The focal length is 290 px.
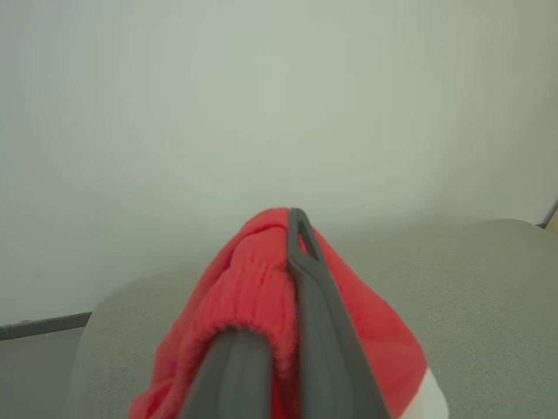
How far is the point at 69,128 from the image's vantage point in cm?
53.1

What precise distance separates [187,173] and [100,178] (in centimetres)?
17.4

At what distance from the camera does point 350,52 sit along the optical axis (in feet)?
1.92

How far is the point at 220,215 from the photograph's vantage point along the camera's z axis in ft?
2.29

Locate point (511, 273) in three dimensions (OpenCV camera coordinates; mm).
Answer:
(416, 113, 508)

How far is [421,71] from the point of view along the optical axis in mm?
634

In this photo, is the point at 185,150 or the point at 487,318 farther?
the point at 185,150

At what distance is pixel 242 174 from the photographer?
661 mm

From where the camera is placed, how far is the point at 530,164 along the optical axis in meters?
0.84

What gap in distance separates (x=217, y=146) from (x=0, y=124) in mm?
388

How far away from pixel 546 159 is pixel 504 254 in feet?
1.75

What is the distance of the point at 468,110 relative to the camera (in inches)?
27.68

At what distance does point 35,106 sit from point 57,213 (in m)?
0.22

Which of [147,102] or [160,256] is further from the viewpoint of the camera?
[160,256]

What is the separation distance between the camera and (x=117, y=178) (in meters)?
0.60

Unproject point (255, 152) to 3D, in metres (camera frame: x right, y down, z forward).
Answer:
(-0.054, -0.127, 0.643)

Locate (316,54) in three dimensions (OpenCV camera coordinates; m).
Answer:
(0.070, -0.296, 0.573)

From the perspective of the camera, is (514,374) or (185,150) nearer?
(514,374)

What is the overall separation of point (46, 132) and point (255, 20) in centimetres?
43.4

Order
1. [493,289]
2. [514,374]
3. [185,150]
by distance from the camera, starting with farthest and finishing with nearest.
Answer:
1. [185,150]
2. [493,289]
3. [514,374]

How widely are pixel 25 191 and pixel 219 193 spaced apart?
387 mm

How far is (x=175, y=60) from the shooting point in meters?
0.53

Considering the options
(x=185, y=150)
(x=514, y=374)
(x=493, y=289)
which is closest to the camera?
(x=514, y=374)
